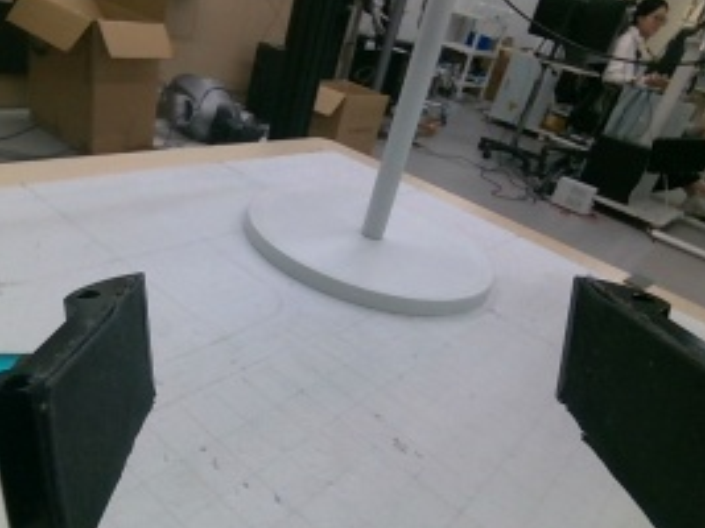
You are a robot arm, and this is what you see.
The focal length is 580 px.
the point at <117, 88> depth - 211.1 cm
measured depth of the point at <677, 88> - 346.4 cm
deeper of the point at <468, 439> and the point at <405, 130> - The point at <405, 130>
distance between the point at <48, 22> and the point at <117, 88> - 33.0 cm
